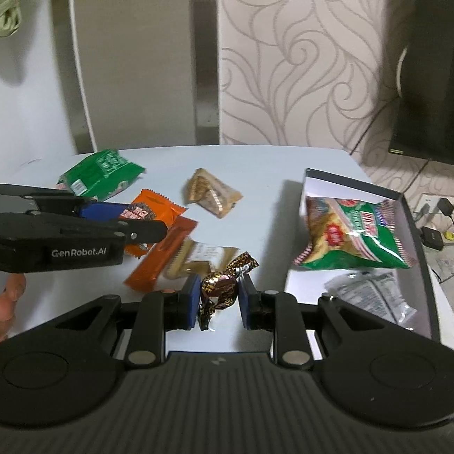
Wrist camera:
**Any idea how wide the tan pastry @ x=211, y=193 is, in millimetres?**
approximately 45 mm

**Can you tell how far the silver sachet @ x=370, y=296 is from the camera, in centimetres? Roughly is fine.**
approximately 22 cm

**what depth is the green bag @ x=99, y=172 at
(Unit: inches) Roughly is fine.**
approximately 14 in

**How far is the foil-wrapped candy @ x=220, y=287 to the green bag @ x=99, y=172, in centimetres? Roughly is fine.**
approximately 31 cm

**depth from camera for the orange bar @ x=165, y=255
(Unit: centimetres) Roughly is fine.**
approximately 29 cm

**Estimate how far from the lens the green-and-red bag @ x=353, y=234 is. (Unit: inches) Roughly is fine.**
approximately 9 in

